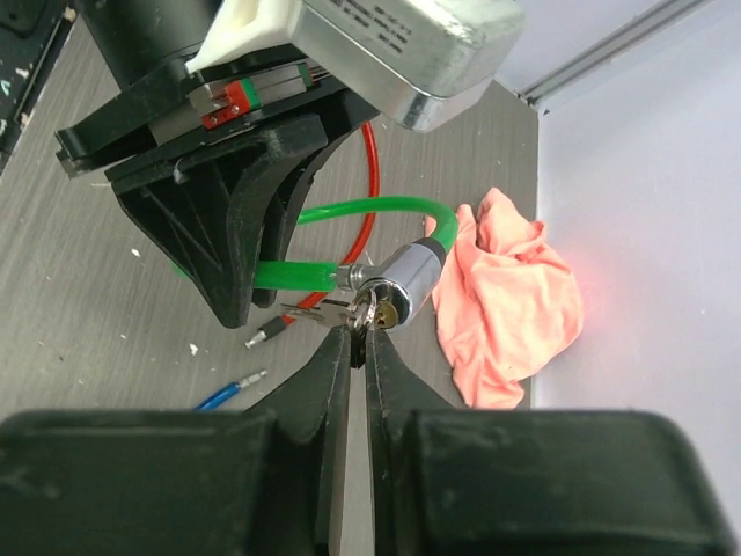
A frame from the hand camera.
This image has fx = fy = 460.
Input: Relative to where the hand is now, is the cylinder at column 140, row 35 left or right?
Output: Left
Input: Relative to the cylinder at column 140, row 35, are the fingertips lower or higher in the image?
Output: Lower
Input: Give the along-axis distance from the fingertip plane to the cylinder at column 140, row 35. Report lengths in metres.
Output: Around 0.059 m
